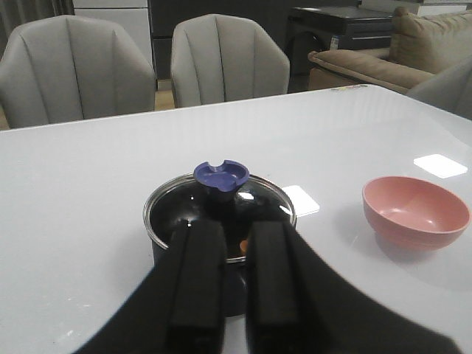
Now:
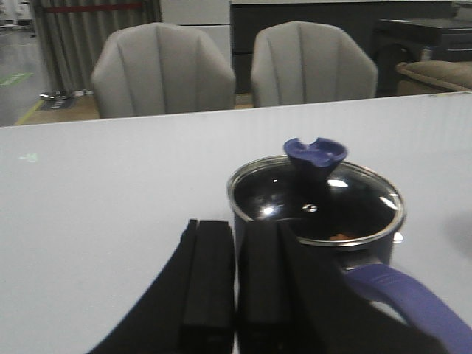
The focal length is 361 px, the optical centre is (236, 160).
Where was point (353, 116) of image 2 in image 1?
[267, 114]
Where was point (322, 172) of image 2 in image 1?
[227, 195]
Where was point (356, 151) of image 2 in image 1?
[268, 151]
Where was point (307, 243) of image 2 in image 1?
hidden
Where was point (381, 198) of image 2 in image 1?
[279, 206]
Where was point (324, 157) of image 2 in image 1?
[230, 179]
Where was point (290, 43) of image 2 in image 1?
[207, 36]
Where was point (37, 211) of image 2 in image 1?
out of view
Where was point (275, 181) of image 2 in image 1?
[192, 198]
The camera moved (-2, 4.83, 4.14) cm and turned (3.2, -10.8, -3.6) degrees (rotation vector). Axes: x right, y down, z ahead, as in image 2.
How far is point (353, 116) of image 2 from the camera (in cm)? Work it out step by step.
Same point in image 1: (267, 114)
Lens distortion: small
Corrected for the turn = (267, 114) rotated by (-3.2, 10.8, 3.6) degrees = (339, 137)
Shift in y = 137 - 116 = 21 px
Pixels from centre = 137 - 160 = -23 px
Depth = (focal length · move down - pixels from centre · move ahead) / shift = (361 · 4.83 - (-23) · 4.14) / 21 = (1743.63 - (-95.22)) / 21 = 1838.85 / 21 = 87.6 cm
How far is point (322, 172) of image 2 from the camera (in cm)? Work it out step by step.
Same point in image 1: (227, 195)
Lens distortion: small
Corrected for the turn = (227, 195) rotated by (-3.2, 10.8, 3.6) degrees = (293, 218)
Shift in y = 218 - 172 = 46 px
Pixels from centre = 218 - 160 = 58 px
Depth = (focal length · move down - pixels from centre · move ahead) / shift = (361 · 4.83 - 58 · 4.14) / 46 = (1743.63 - 240.12) / 46 = 1503.51 / 46 = 32.7 cm
